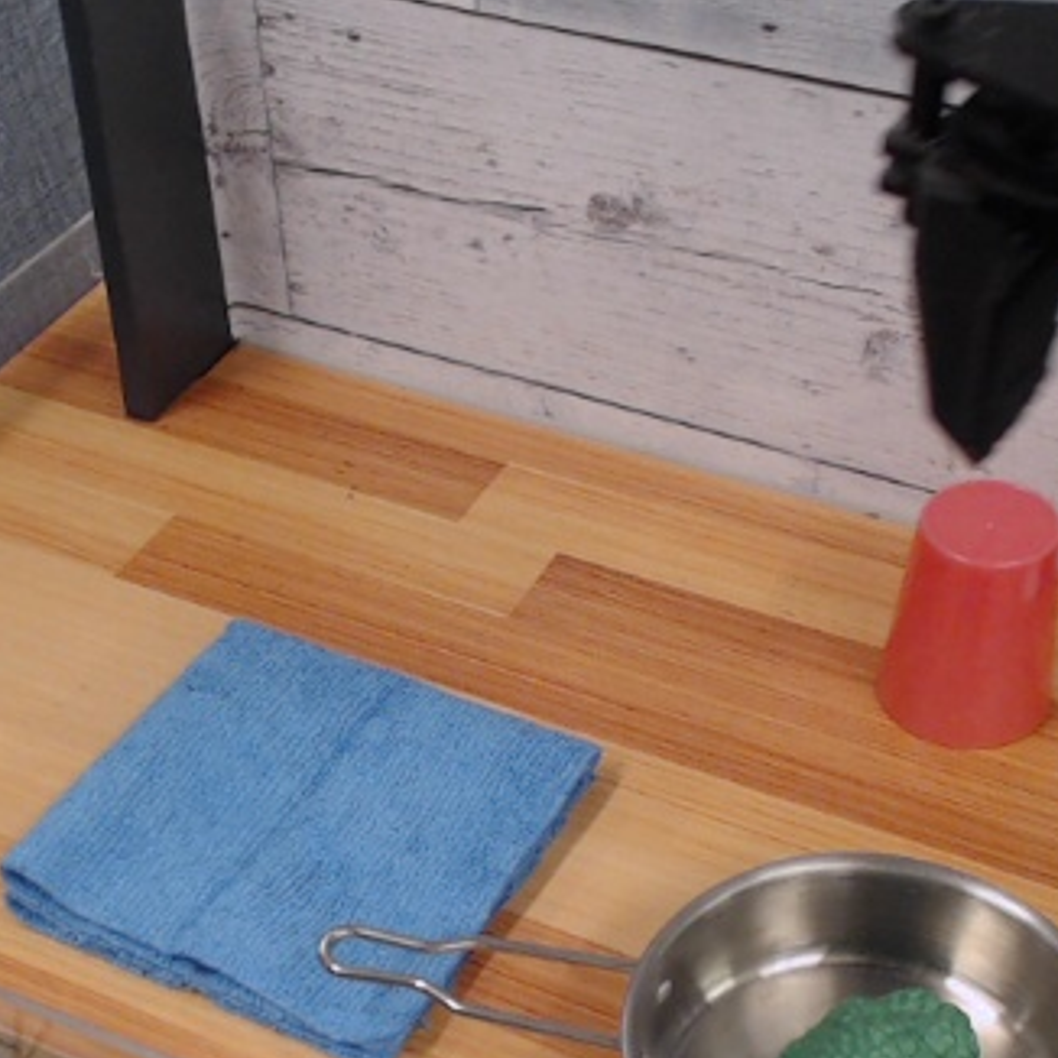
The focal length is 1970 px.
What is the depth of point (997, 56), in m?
0.278
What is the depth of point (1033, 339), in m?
0.322
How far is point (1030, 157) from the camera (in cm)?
29.2
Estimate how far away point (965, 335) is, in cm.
30.4
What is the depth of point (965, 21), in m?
0.284
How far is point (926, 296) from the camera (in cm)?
30.2
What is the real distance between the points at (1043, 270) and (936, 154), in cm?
3.3
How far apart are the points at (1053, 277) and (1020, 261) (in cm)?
2.0
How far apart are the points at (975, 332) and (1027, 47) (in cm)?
4.2
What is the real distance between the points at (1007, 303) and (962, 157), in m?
0.025
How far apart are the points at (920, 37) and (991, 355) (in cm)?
5.0
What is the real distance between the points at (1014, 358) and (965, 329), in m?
0.019
